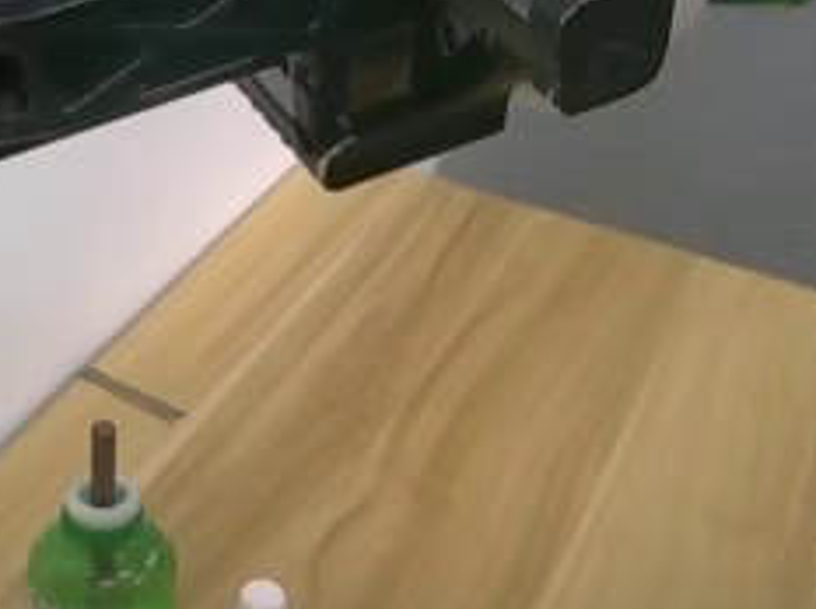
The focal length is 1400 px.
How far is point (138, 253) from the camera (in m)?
0.549
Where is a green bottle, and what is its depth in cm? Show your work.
Position in the image: (99, 572)
Edges: (36, 544), (169, 544)
Apparent span = 169 − 36 = 133 px
Real span ≈ 3.9 cm
Depth = focal length × real span ÷ apparent span = 1400 × 3.9 ÷ 133 = 41.1 cm
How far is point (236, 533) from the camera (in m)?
0.475
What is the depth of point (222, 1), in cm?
15.7
